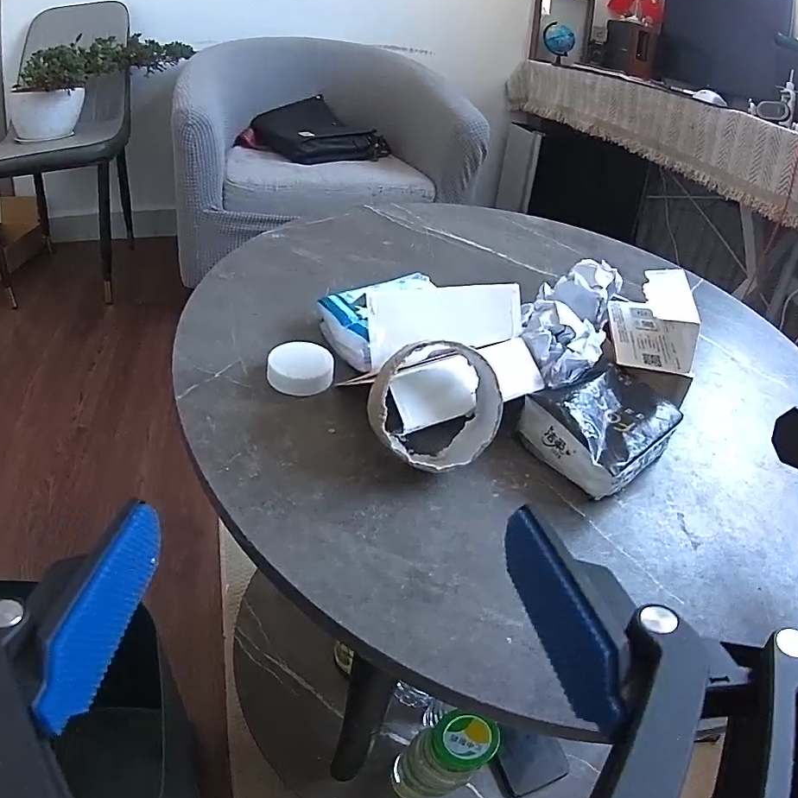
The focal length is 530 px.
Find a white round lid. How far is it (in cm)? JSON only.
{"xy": [300, 366], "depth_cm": 24.1}
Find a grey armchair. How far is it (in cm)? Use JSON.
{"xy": [326, 186], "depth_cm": 108.8}
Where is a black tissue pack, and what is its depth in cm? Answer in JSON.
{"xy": [600, 429], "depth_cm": 19.7}
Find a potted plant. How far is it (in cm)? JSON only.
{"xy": [55, 92], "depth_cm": 108.1}
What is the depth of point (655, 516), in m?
0.184
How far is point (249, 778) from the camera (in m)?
0.469
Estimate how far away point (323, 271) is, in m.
0.346
